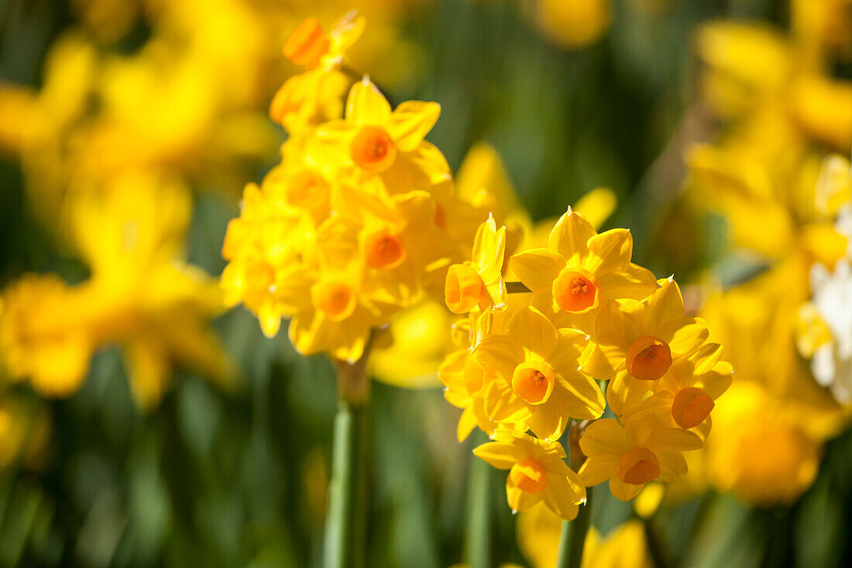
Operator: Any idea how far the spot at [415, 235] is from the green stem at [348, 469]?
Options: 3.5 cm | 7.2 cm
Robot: 7.2 cm
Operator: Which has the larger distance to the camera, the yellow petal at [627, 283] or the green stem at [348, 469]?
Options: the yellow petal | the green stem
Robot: the green stem
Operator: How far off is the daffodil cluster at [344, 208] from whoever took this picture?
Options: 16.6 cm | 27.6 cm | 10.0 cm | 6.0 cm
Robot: 27.6 cm
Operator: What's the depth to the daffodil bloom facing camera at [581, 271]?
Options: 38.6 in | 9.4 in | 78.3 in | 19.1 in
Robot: 9.4 in
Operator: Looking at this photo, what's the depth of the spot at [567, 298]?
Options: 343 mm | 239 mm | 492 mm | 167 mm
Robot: 239 mm
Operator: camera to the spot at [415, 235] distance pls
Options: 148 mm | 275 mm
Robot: 275 mm
